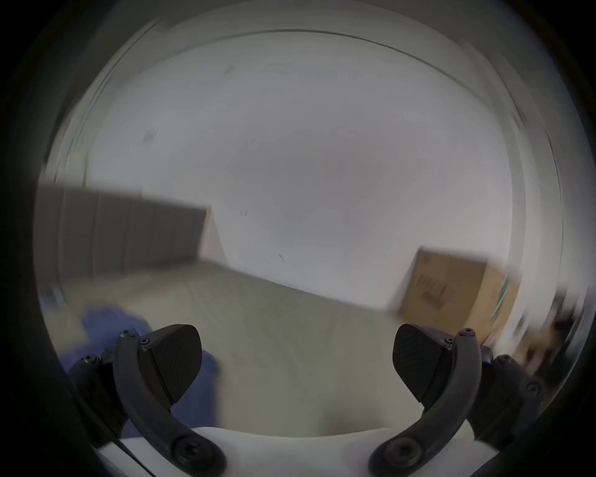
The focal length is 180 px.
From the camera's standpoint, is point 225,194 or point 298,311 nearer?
point 298,311

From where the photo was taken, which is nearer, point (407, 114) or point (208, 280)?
point (208, 280)

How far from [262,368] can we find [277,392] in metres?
0.080

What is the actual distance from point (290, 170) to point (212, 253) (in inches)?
31.44

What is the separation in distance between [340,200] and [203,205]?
0.974 metres

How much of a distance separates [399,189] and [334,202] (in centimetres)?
48.4

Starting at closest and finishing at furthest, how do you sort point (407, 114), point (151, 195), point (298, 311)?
point (298, 311) → point (407, 114) → point (151, 195)

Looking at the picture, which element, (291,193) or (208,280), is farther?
(291,193)

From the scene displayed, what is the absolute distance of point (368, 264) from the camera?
1112 mm

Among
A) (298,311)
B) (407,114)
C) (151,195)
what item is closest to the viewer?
(298,311)

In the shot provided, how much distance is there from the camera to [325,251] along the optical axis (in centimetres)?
112.7

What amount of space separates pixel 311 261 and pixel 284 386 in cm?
84.5

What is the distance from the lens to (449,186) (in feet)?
3.390

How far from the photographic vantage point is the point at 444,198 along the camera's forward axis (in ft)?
3.423

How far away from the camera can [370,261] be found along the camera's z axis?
1.110 m

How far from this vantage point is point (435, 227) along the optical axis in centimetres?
106.2

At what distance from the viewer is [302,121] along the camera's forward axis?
1107 millimetres

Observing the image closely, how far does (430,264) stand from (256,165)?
4.367 ft

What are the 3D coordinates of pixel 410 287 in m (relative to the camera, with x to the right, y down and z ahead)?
(0.789, 0.337, 1.047)

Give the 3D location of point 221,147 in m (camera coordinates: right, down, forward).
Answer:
(-0.587, -0.702, 1.153)

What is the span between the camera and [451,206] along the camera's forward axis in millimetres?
1040

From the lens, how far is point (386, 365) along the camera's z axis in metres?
0.484

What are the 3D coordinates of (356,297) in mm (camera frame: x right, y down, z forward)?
(398, 398, 1123)
